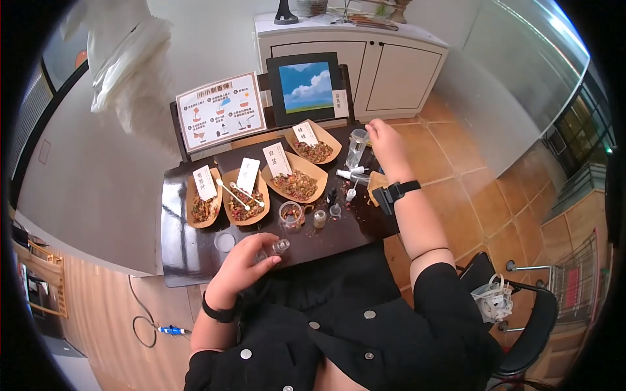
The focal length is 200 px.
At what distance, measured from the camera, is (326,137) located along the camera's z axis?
616 mm

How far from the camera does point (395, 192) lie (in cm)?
40.2

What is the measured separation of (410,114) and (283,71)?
1.445m

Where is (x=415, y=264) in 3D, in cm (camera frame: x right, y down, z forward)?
(21.2, 14.1, 36.1)

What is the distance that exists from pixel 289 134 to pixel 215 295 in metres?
0.506

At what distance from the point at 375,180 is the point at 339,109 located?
0.296 metres

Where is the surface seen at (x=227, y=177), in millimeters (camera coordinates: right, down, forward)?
(-252, -54, 543)

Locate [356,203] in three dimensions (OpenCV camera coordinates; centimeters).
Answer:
(11.8, 1.9, 54.6)

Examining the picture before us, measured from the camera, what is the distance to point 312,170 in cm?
57.0

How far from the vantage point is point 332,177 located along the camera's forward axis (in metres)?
0.589

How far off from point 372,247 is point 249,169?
0.404 metres

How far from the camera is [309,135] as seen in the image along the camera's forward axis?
2.045ft

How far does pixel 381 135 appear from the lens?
40.8 centimetres

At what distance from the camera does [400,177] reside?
397 millimetres

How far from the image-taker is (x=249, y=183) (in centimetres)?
53.9

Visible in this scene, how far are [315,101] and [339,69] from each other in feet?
0.507

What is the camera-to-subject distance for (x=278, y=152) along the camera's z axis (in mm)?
561

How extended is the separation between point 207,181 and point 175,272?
285 mm
